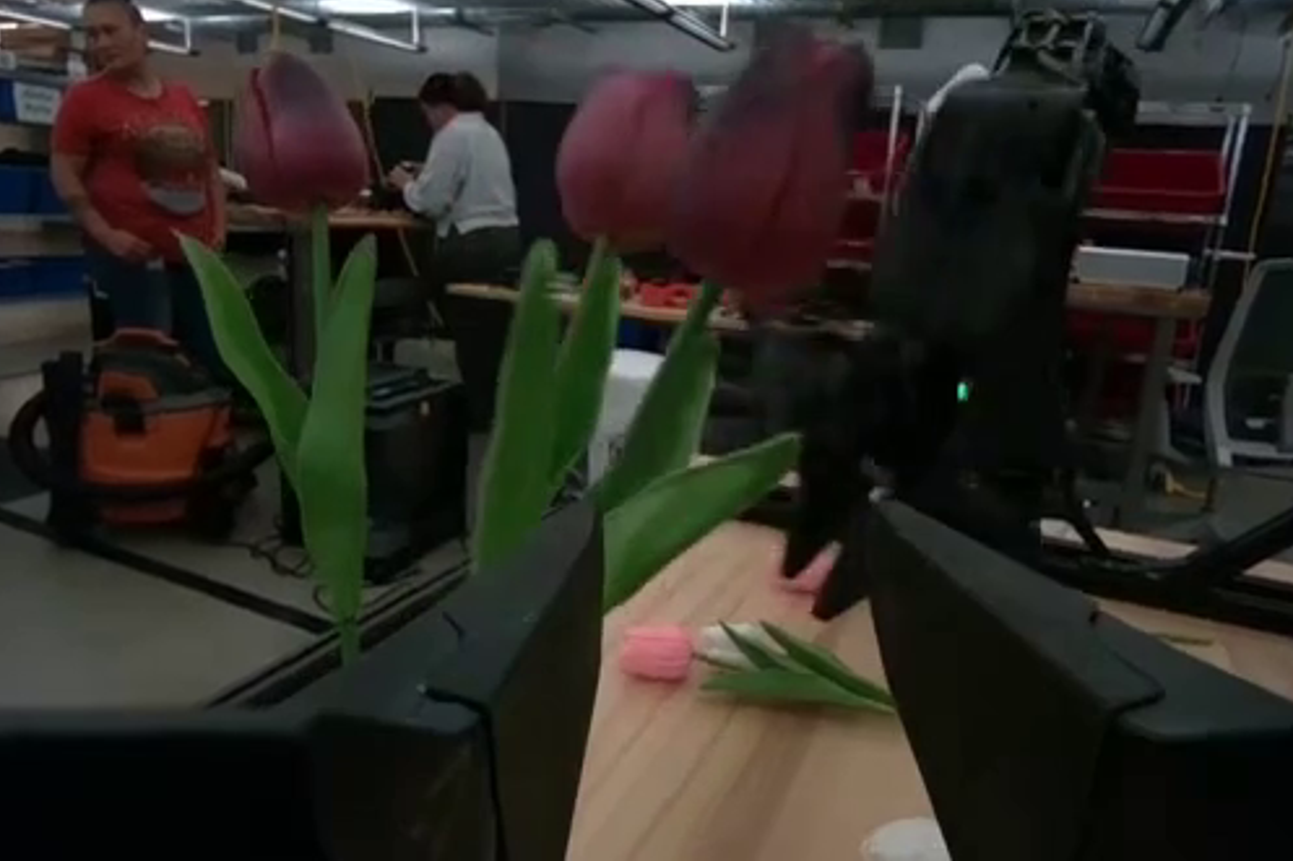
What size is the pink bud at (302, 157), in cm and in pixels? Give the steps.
Real size ≈ 4.3 cm
Edge pixels: (263, 69), (325, 207)
Apparent size = √((325 − 263)² + (207 − 69)²) = 151 px
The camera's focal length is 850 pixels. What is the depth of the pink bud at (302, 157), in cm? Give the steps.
Depth = focal length × real size / apparent size = 850 × 4.3 / 151 = 24.2 cm
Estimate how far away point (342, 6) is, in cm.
508.7
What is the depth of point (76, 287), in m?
4.583
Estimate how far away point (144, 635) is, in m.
2.006
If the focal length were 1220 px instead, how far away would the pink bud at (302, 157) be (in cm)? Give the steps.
Depth = focal length × real size / apparent size = 1220 × 4.3 / 151 = 34.7 cm
